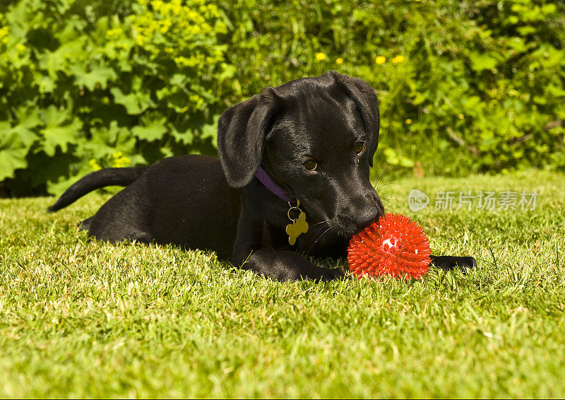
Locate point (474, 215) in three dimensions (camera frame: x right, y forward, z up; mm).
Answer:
(1450, 4074, -115)

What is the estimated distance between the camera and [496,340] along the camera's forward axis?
1.63m

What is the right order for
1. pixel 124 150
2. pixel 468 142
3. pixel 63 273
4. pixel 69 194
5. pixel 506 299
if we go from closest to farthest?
pixel 506 299 < pixel 63 273 < pixel 69 194 < pixel 124 150 < pixel 468 142

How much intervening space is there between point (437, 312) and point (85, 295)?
4.67 ft

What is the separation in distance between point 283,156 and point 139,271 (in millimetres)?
888

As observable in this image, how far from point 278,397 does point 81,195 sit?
2942mm

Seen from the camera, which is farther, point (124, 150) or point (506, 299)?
point (124, 150)

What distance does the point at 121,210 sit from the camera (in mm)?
3590

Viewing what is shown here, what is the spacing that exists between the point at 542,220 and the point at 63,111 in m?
4.87

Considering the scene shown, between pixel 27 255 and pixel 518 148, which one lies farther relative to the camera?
pixel 518 148

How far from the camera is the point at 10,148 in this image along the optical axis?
5.73 metres

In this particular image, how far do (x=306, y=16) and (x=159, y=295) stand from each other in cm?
566

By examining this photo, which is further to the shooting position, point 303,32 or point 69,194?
point 303,32

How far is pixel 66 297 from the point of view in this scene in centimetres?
223

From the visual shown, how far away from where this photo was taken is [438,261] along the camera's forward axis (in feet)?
8.48

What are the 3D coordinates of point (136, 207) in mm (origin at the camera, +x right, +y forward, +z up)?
(-971, 3588, -49)

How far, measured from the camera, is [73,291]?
231 cm

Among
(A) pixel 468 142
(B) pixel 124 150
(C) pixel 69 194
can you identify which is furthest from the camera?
(A) pixel 468 142

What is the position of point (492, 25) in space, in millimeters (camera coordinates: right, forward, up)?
(2975, 7629, 2465)

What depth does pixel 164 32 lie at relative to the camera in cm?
578

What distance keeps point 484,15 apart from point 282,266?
21.5 feet

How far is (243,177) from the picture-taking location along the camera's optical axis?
8.30 feet

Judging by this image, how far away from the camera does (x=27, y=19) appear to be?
5902 mm
